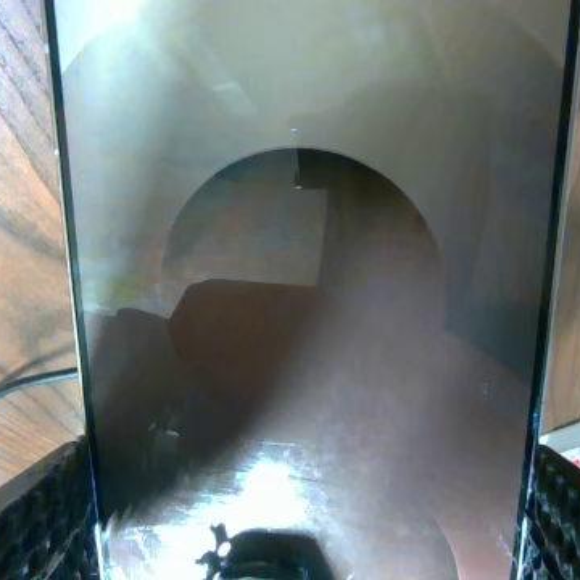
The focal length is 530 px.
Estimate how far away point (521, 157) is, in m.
0.07
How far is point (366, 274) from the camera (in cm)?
7.9
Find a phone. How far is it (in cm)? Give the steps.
Location: (313, 142)
Endpoints: (73, 290), (551, 290)
Apparent size = 551 - 73 = 478 px
Real size ≈ 7.3 cm
Depth = focal length · real size / apparent size = 530 · 7.3 / 478 = 8.1 cm
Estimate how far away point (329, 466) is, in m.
0.09
